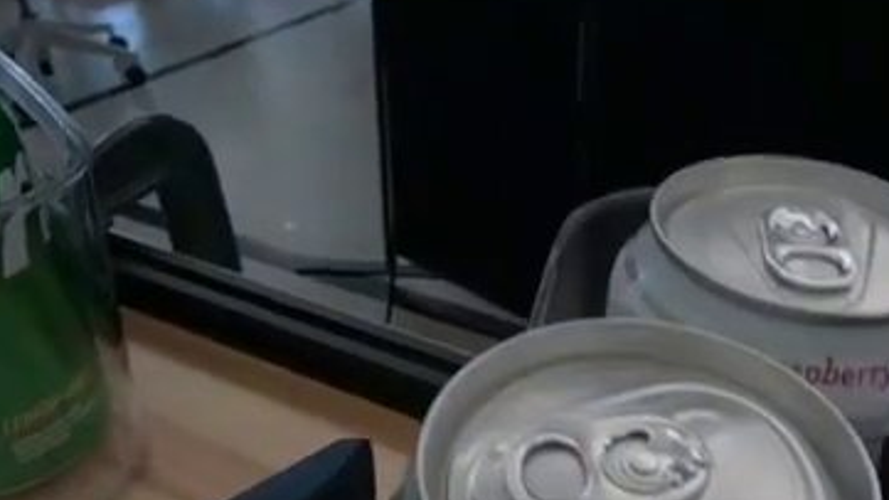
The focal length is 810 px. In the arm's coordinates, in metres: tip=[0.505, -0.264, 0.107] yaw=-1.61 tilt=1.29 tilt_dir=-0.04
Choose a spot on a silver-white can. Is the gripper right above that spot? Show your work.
Silver-white can: pixel (639, 498)
Spot straight below the gripper: (606, 469)
Gap right in the image ~ 0.002 m
Gap up in the image ~ -0.014 m
Image right, in the arm's axes = (cos(yaw), sin(yaw)) = (cos(-1.61), sin(-1.61)) = (-0.039, -0.999)
Image up, in the arm's axes = (-sin(yaw), cos(yaw)) = (0.999, -0.039)
Move = gap right * image right + gap up * image up = 0.002 * (-0.039, -0.999) + (-0.014) * (0.999, -0.039) = (-0.014, -0.001) m
Goal = tip + move = (0.505, -0.264) + (-0.014, -0.001) = (0.491, -0.265) m
Distance to move = sqrt((-0.014)**2 + (-0.001)**2) = 0.014 m
Lined up (within 0.02 m)? 0.014 < 0.02, so yes
